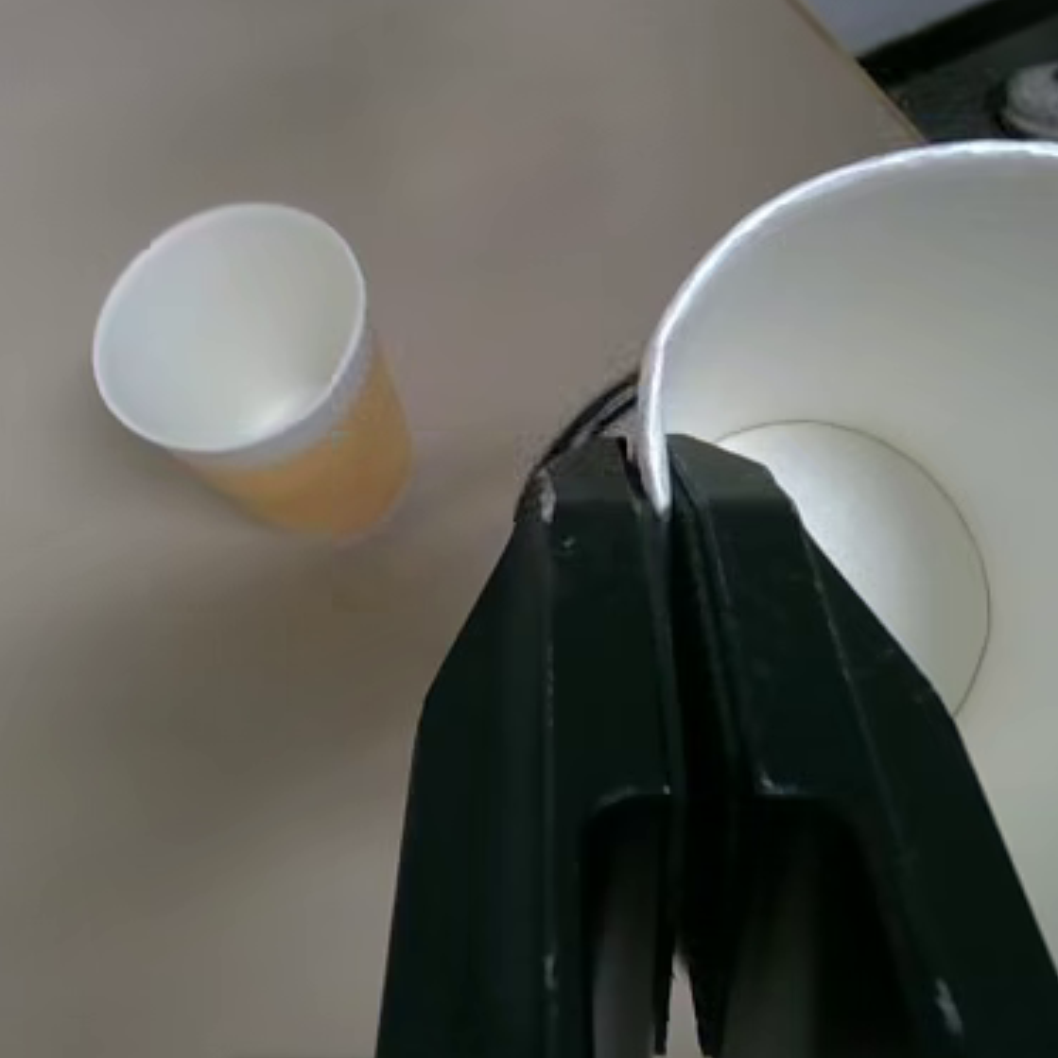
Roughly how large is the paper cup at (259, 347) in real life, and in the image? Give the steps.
Physical size ≈ 9.4 cm
Edge pixels: (135, 261), (409, 452)
Size in the image = √((409 − 135)² + (452 − 261)²) = 334 px
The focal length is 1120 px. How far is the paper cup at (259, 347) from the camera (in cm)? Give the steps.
Distance = focal length × physical size / size in the image = 1120 × 9.4 / 334 = 31.5 cm
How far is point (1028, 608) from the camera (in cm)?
14.4
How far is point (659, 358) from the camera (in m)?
0.088
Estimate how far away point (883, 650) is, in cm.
6.6
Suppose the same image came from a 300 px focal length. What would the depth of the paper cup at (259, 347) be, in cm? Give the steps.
Distance = focal length × physical size / size in the image = 300 × 9.4 / 334 = 8.4 cm
